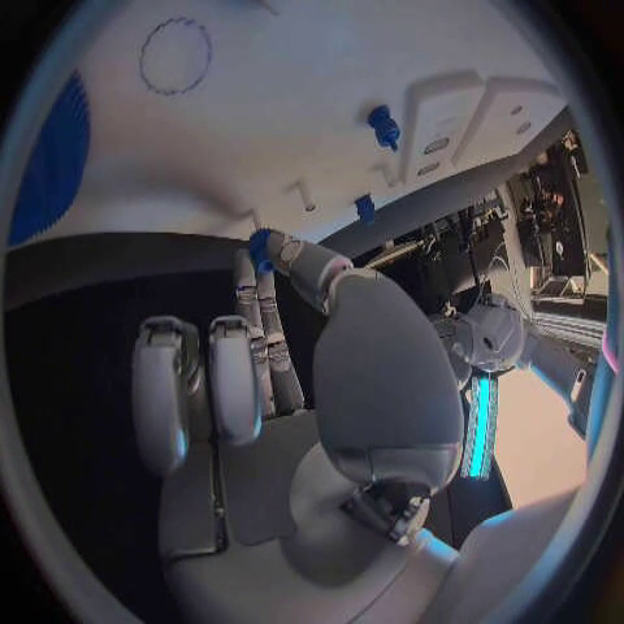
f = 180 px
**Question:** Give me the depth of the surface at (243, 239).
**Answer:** Its depth is about 16.6 centimeters.

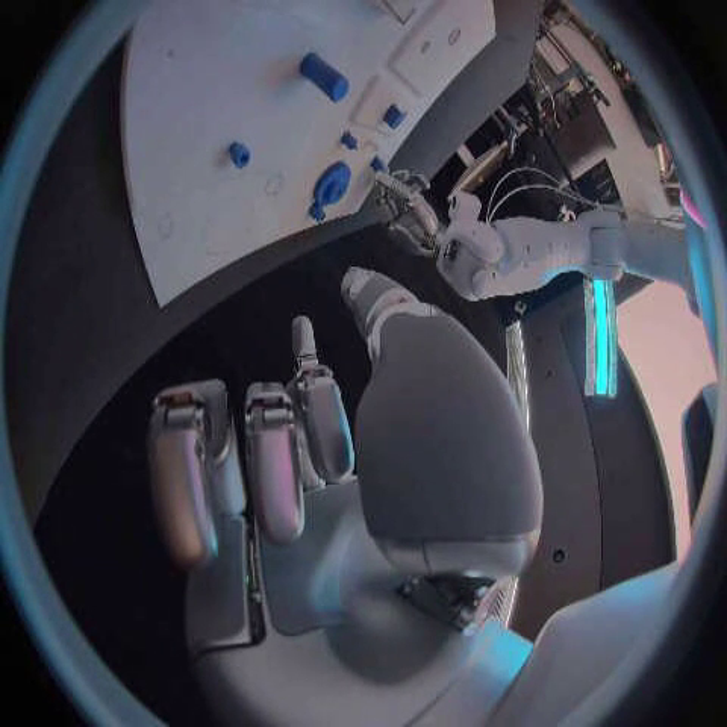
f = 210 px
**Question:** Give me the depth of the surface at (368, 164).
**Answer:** Its depth is about 27.5 centimeters.

